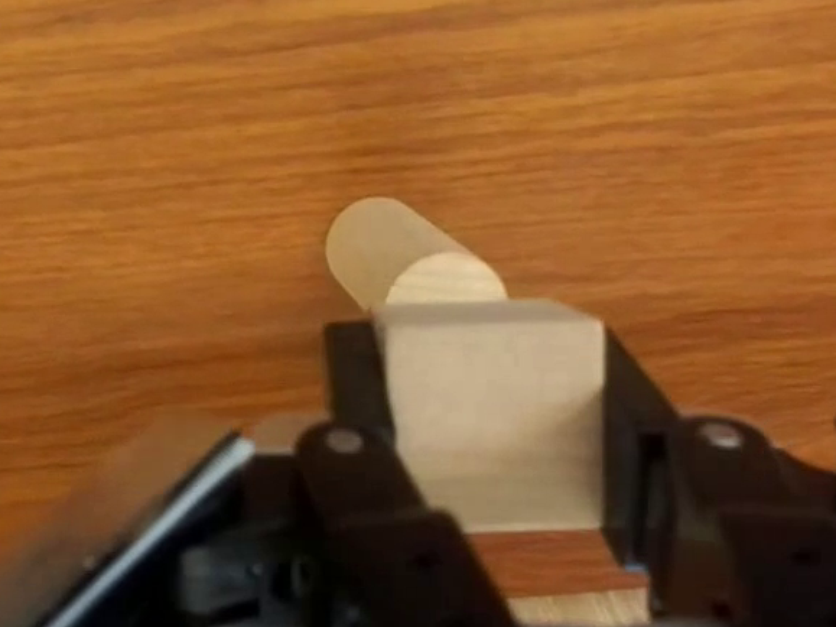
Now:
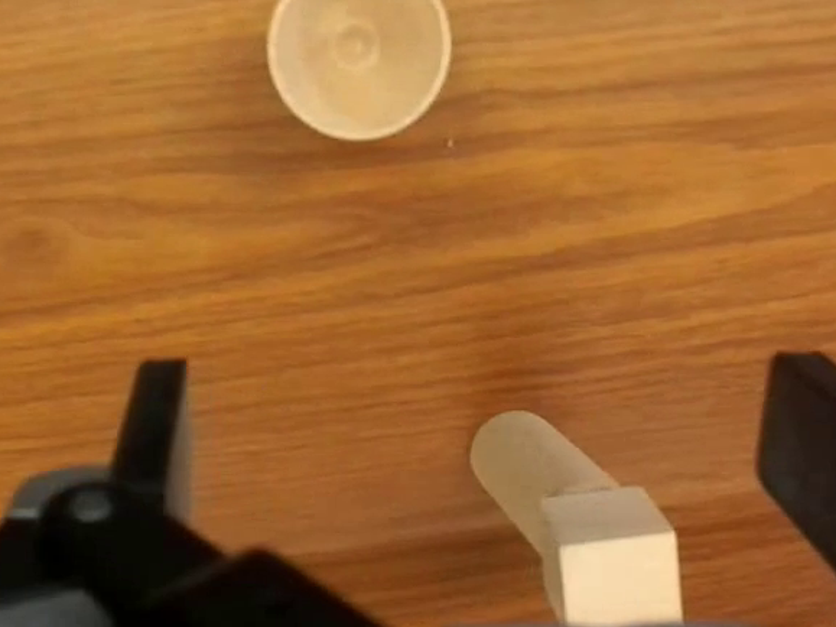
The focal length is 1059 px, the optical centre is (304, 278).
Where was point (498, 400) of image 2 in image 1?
[360, 182]
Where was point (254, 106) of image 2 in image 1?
out of view
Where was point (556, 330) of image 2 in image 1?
[429, 102]
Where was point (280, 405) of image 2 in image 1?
[113, 178]
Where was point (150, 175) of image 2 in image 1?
out of view
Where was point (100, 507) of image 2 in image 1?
on the gripper
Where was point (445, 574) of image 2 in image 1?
[296, 381]
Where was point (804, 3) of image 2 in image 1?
out of view
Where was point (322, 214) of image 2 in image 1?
out of view
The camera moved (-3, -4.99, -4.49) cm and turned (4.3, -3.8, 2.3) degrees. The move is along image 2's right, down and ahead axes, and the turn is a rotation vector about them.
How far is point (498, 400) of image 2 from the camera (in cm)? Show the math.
In image 1: (360, 182)
Lens distortion: small
Corrected for the turn = (360, 182) rotated by (-4.3, 3.8, -2.3) degrees = (428, 258)
Parallax in y = 258 - 400 = -142 px
Pixels from centre = 258 - 278 = -20 px
Depth = (focal length * move down - pixels from centre * move ahead) / parallax = (1059 * (-4.99) - (-20) * (-4.49)) / (-142) = (-5284.41 - 89.8) / (-142) = -5374.21 / (-142) = 37.8 cm
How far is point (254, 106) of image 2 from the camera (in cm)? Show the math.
In image 1: out of view, so can't triangulate
Depth ~ 35.5 cm
